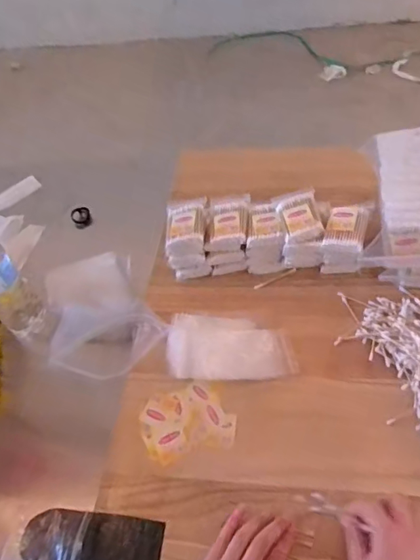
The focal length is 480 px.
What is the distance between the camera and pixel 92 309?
0.691 m

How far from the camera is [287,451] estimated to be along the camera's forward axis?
607 mm

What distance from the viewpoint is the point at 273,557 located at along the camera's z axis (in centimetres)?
50.2

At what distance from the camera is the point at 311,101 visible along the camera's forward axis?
1.878 m

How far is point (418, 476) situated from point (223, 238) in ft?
1.312

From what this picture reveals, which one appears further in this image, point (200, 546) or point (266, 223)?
point (266, 223)

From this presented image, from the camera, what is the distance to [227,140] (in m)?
1.879

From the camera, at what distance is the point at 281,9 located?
7.801 ft

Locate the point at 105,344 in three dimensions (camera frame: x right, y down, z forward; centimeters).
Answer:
(-15.1, 9.4, 71.9)

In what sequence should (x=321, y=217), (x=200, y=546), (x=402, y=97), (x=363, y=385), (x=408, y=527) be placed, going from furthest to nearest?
(x=402, y=97), (x=321, y=217), (x=363, y=385), (x=200, y=546), (x=408, y=527)

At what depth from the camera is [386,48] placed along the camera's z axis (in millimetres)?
1974

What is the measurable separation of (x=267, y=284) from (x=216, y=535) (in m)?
0.359

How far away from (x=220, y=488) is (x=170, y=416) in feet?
0.372

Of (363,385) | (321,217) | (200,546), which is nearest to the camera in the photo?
(200,546)

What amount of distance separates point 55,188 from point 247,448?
0.734m

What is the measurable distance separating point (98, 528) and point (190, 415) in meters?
0.165

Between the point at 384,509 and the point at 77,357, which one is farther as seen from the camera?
the point at 77,357

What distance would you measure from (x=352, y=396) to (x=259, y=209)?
300mm

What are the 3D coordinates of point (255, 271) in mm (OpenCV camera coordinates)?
(75, -14, 756)

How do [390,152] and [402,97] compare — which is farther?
[402,97]

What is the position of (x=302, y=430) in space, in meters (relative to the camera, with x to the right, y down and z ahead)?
(0.122, 0.195, 0.615)

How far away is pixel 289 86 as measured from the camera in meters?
1.945

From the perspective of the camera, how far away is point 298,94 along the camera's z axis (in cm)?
191.2
